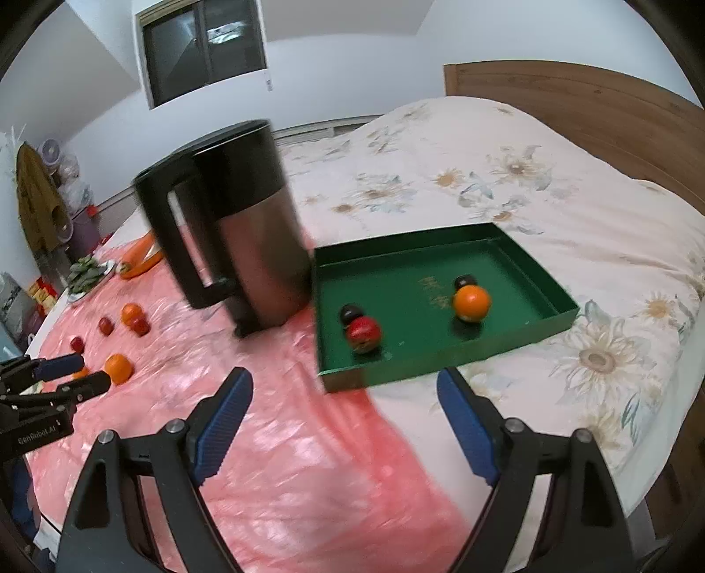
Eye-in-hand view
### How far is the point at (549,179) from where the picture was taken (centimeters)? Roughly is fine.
46 centimeters

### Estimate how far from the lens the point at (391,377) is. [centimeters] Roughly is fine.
24 centimeters

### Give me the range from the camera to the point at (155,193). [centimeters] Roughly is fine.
17 centimeters

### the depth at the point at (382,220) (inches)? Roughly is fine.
19 inches

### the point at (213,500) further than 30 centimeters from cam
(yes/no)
no

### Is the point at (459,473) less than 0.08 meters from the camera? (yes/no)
no

